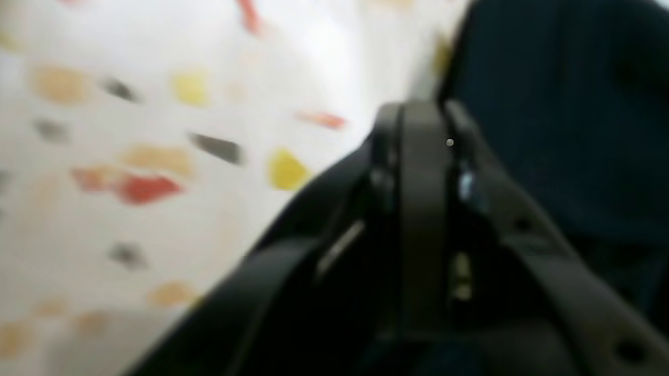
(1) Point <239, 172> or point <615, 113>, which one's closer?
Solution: point <615, 113>
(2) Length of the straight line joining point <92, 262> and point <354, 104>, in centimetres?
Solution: 8.7
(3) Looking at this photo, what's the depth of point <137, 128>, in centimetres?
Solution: 17.0
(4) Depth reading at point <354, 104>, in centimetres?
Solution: 16.3
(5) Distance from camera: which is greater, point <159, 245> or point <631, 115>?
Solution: point <159, 245>
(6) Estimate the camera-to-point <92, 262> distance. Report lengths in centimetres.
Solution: 16.9
